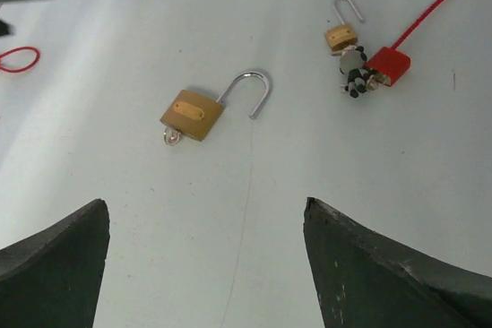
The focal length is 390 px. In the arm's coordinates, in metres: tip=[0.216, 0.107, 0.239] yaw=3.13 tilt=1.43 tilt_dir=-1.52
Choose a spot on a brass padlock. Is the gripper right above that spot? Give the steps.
Brass padlock: pixel (192, 114)
Where the gripper would land: (312, 307)
Error right in the picture ≈ -0.109 m
Error up in the picture ≈ 0.225 m
Picture right, in the arm's axes = (cos(yaw), sin(yaw)) = (cos(3.13), sin(3.13)) = (-1.000, 0.012)
Picture up, in the arm's axes = (-sin(yaw), cos(yaw)) = (-0.012, -1.000)
Move = error right × picture right + error up × picture up = -0.109 × (-1.000, 0.012) + 0.225 × (-0.012, -1.000) = (0.106, -0.226) m
New position = tip + move = (0.216, 0.107) + (0.106, -0.226) = (0.322, -0.119) m
Length of the move = √(0.106² + (-0.226)²) = 0.250 m
Lined up (within 0.02 m)? 0.250 ≥ 0.02, so no
